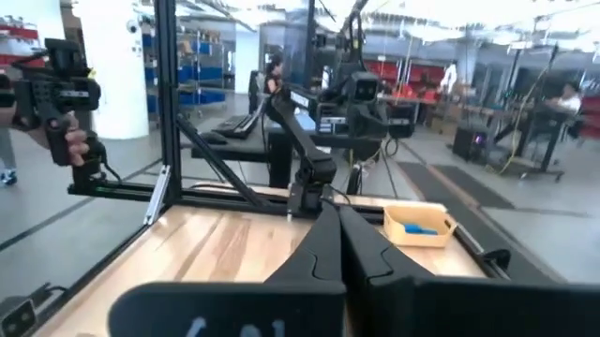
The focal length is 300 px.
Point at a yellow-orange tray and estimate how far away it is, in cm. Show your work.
Location: (403, 237)
Edges: (383, 222), (455, 227)
Apparent size = √((455 − 383)² + (227 − 222)²) = 72 px
Actual size ≈ 16.4 cm
Depth = focal length × actual size ÷ apparent size = 300 × 16.4 ÷ 72 = 68.3 cm
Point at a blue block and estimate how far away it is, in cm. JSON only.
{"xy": [419, 227], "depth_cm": 74.8}
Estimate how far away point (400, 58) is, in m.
4.388
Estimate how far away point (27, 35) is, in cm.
356.2
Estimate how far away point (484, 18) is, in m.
4.159
